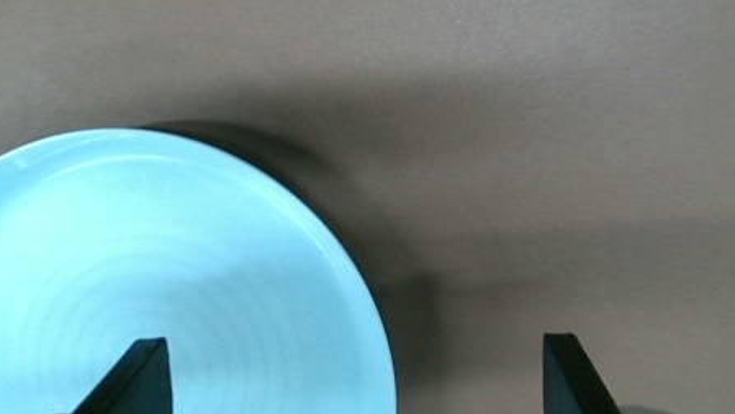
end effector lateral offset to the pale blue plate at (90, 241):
104 millimeters to the left
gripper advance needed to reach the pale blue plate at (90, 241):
74 millimeters
